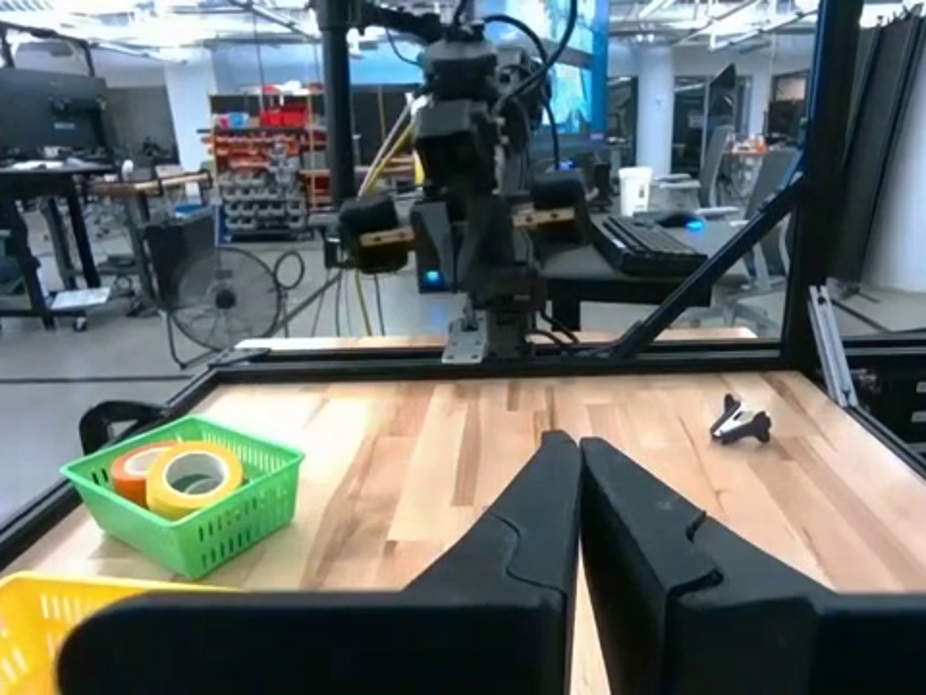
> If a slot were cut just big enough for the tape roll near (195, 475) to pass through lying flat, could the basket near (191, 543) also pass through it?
no
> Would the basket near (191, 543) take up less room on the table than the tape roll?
no
